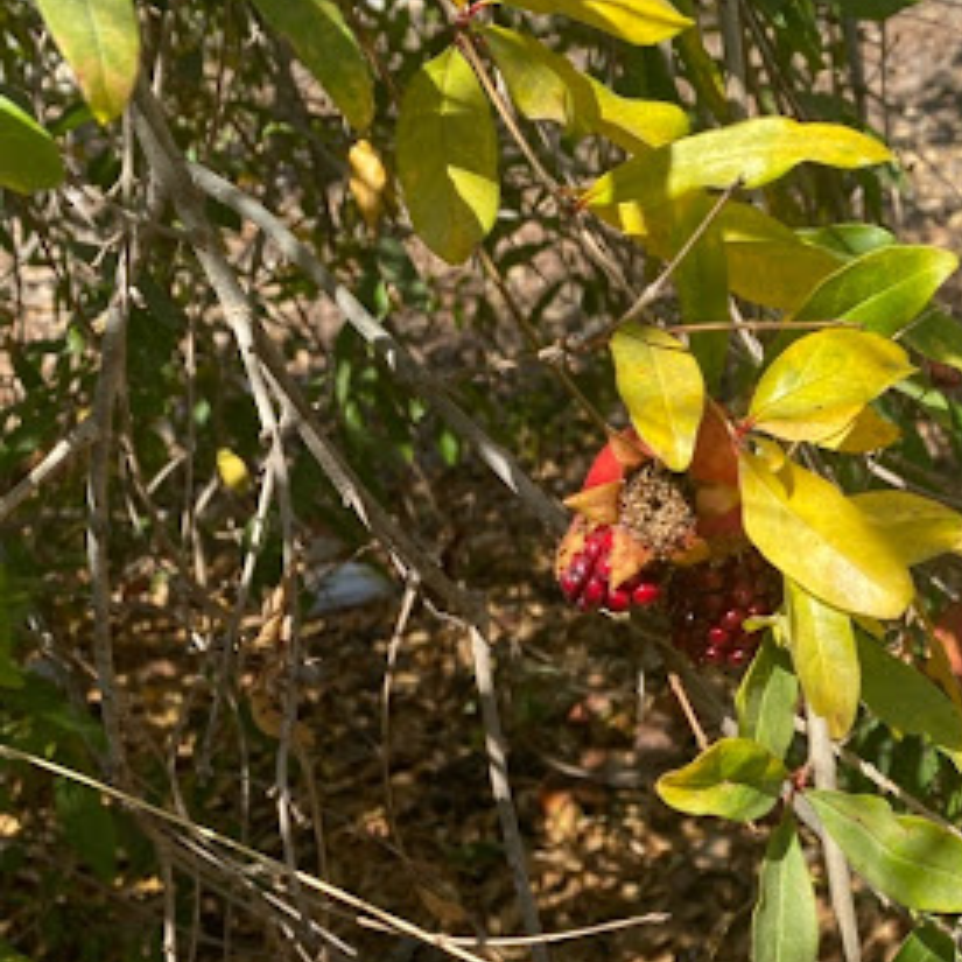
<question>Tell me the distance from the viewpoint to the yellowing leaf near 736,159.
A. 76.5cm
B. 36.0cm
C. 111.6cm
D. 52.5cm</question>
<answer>D</answer>
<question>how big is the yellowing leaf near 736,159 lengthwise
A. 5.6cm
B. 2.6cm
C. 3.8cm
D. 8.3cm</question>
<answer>A</answer>
